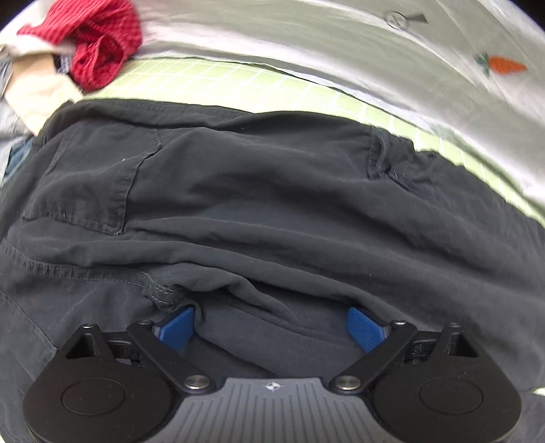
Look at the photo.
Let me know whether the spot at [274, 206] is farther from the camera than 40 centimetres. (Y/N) N
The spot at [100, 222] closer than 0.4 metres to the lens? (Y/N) Y
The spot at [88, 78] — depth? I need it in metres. Somewhere near 0.245 metres.
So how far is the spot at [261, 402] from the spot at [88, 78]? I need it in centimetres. 45.0 centimetres
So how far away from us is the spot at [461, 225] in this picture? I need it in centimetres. Approximately 16.1 centimetres.
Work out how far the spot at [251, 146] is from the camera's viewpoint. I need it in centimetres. Somewhere near 17.0 centimetres.
